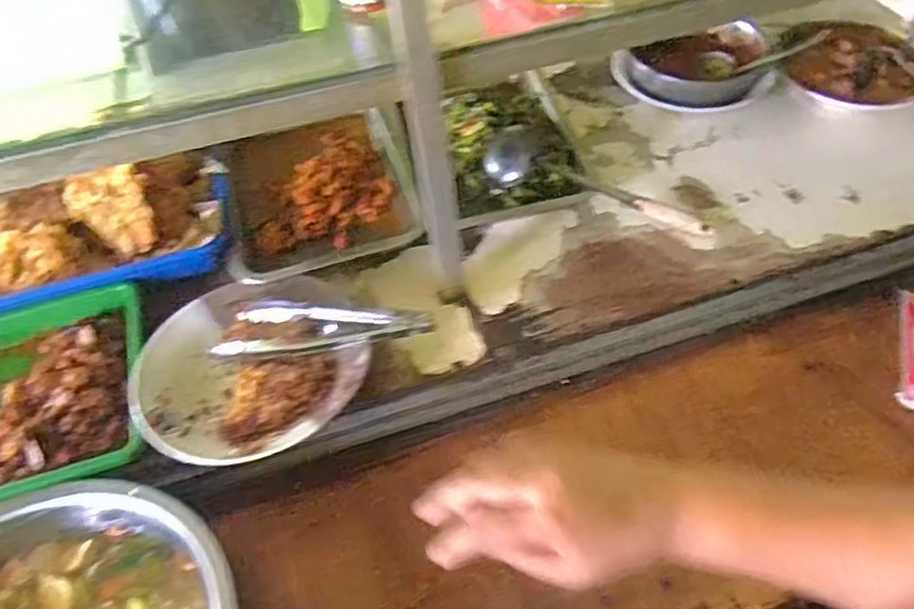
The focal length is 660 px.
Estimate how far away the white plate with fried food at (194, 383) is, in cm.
61.1
